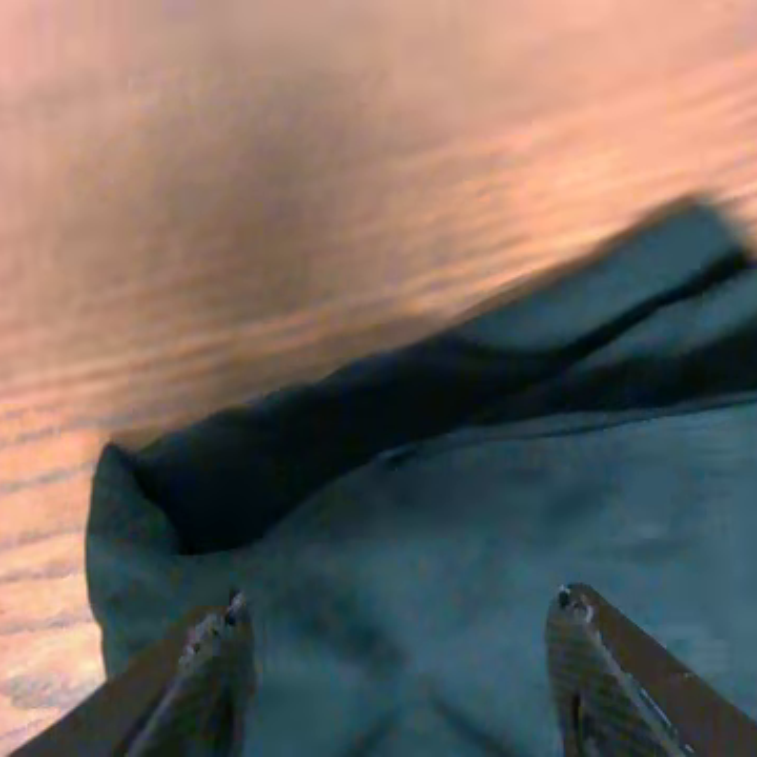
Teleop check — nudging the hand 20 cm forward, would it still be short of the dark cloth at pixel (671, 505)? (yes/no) no
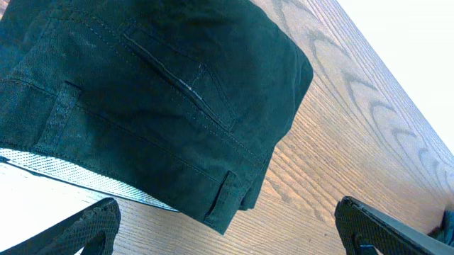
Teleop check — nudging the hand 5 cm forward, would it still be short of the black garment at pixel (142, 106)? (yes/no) yes
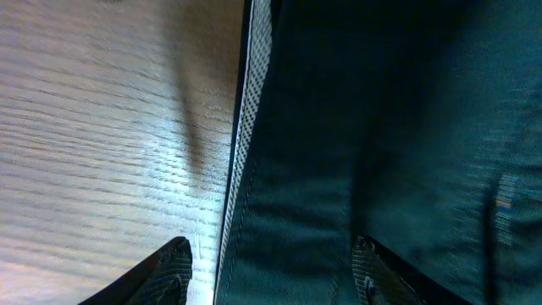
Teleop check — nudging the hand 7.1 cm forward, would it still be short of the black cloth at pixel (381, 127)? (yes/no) no
